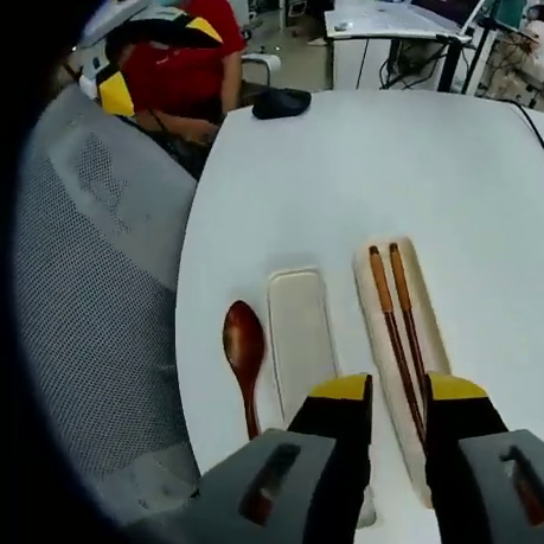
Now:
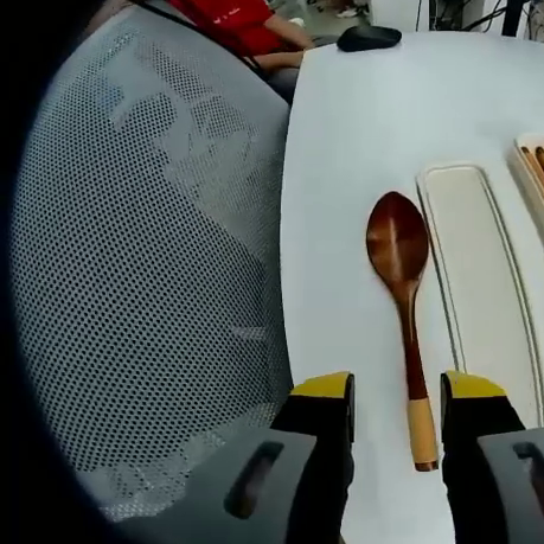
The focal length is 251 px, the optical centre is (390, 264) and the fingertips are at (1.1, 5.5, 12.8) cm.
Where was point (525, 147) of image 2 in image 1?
[375, 246]
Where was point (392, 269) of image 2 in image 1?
[236, 364]
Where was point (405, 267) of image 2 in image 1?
[246, 362]
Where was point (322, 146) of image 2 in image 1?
[210, 238]
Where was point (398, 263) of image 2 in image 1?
[240, 359]
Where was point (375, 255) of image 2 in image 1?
[228, 348]
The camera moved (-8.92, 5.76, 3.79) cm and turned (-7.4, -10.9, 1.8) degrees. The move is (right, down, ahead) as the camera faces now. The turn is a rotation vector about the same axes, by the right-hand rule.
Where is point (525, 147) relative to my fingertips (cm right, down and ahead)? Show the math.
In image 1: (375, 246)
Lens distortion: too large to triangulate
Depth by eye ≈ 17.6 cm
Right of the camera ≈ 11.6 cm
Down from the camera ≈ -10.0 cm
From the fingertips = (right, down, depth) - fingertips = (11.6, -10.0, 17.6) - (1.1, 5.5, 12.8) = (10.5, -15.5, 4.8) cm
Is that point where the fingertips would close? no
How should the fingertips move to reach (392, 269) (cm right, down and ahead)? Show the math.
In image 1: (236, 364)
Lens distortion: too large to triangulate
Depth by eye ≈ 15.4 cm
Right of the camera = (x - centre x) · depth / focal length = (392 - 390) · 15.4 / 251 = 0.1 cm
Down from the camera = (y - centre y) · depth / focal length = (269 - 264) · 15.4 / 251 = 0.3 cm
From the fingertips = (right, down, depth) - fingertips = (0.1, 0.3, 15.4) - (1.1, 5.5, 12.8) = (-1.0, -5.2, 2.6) cm
Is that point where the fingertips would close? no
